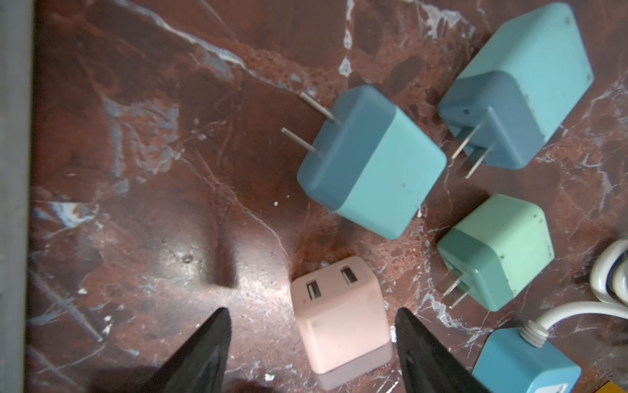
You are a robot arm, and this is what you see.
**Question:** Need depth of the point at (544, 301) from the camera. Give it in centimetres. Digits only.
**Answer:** 17.5

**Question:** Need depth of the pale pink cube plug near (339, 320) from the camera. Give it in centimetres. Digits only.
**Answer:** 9.6

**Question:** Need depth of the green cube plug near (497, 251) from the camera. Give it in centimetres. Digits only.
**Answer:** 10.6

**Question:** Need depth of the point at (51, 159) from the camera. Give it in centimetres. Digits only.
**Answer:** 7.8

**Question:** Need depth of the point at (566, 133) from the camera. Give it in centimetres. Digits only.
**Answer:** 13.1

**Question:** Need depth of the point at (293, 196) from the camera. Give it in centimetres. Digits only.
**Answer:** 10.3

